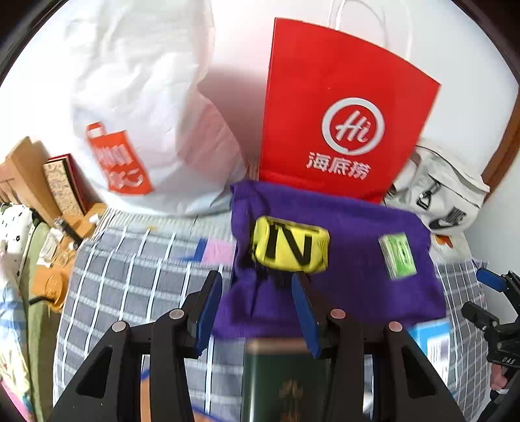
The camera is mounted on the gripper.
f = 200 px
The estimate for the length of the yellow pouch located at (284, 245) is 4.0 inches.
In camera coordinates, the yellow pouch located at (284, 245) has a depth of 10.2 inches.
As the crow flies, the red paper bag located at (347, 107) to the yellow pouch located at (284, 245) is 7.6 inches.
